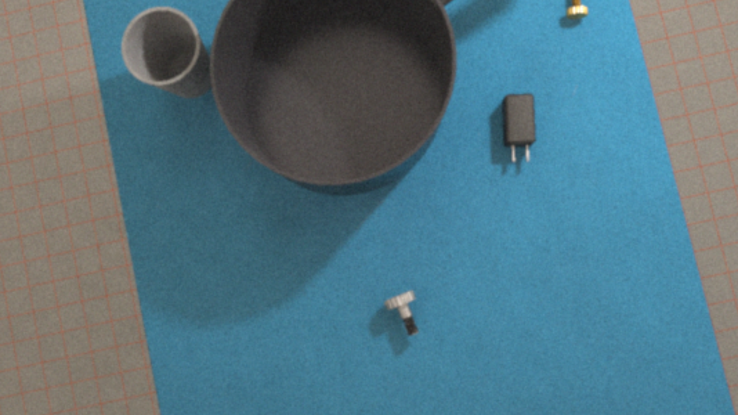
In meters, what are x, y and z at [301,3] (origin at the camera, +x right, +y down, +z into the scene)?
(-0.064, -0.194, 0.721)

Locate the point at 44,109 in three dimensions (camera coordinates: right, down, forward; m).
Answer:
(-0.619, -0.186, 1.425)

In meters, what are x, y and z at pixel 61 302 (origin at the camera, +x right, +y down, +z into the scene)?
(-0.575, 0.176, 1.393)

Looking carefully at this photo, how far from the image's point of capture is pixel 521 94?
694 millimetres

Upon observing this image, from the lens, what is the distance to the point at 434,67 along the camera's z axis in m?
0.719

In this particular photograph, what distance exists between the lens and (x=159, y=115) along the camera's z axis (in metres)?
0.730

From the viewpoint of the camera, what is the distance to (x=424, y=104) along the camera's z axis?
2.349 feet

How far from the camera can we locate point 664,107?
1.376m

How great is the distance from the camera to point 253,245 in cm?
71.6

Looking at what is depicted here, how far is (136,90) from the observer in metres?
0.733

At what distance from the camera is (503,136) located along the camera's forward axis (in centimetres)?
70.5

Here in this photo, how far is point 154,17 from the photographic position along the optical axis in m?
0.652
